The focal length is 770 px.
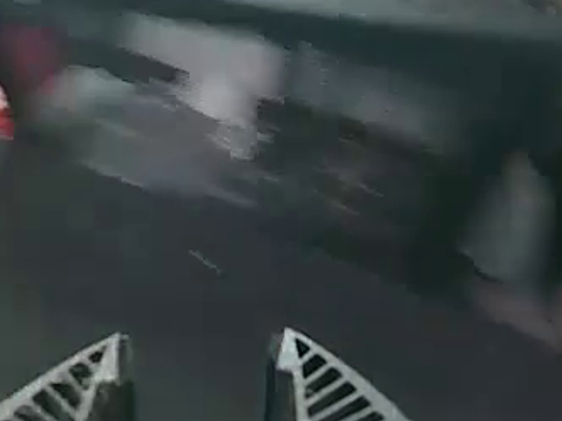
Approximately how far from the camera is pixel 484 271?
61.8 centimetres

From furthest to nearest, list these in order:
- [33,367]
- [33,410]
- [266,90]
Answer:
[266,90]
[33,367]
[33,410]

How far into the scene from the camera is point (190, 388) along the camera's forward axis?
44.0 cm

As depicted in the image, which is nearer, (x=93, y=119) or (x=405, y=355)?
(x=405, y=355)

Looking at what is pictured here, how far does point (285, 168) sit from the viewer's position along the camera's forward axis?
59.1 cm

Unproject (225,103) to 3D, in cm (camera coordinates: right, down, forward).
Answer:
(-4.1, -8.0, 57.5)

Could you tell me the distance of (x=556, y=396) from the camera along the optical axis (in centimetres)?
48.3

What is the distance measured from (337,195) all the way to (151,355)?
0.21 metres

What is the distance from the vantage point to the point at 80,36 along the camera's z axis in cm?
56.2

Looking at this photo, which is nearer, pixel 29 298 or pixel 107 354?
pixel 107 354

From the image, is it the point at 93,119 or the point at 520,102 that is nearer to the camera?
the point at 520,102

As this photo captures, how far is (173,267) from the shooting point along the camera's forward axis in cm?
53.2

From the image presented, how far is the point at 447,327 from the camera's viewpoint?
0.52m

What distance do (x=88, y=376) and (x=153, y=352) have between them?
35.0cm

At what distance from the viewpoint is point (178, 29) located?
20.53 inches

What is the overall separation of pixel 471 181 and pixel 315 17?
0.17m

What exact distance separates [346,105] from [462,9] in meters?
0.10

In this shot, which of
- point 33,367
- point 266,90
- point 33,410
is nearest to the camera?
point 33,410

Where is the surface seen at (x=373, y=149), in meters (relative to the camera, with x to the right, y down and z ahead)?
(0.065, -0.043, 0.556)

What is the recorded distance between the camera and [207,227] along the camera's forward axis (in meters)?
0.58

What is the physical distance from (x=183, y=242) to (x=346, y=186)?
0.13m

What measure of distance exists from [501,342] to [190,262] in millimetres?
213

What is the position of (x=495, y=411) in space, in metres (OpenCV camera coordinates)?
(0.123, 0.117, 0.463)
